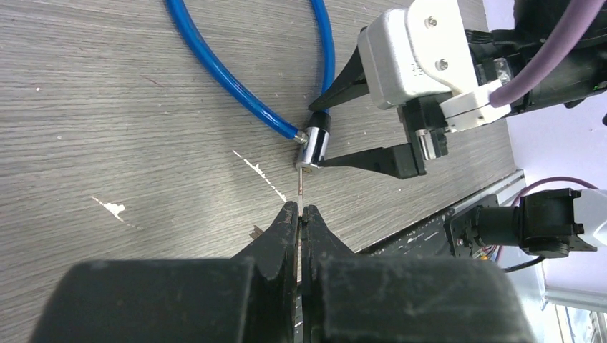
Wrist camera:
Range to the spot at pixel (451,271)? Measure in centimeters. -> Around 3.3cm.
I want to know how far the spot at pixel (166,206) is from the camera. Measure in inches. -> Around 8.6in.
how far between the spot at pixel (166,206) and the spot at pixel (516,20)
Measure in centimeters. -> Around 25.3cm.
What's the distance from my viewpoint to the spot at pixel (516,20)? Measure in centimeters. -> Around 17.9cm.
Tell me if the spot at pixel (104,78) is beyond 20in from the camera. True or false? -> False.
